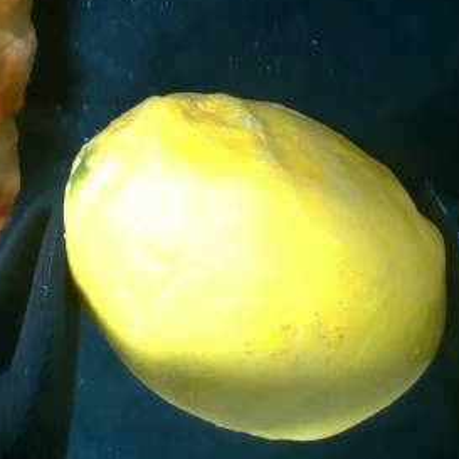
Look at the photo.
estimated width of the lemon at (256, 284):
5.9 centimetres
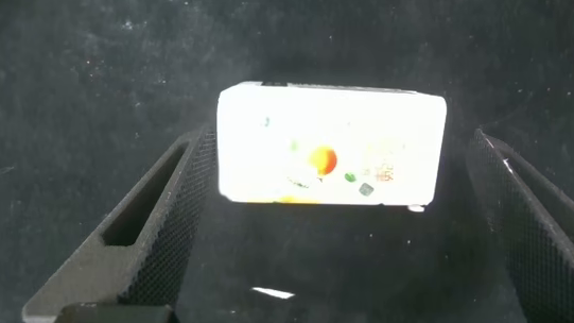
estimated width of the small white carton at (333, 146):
4.2 centimetres
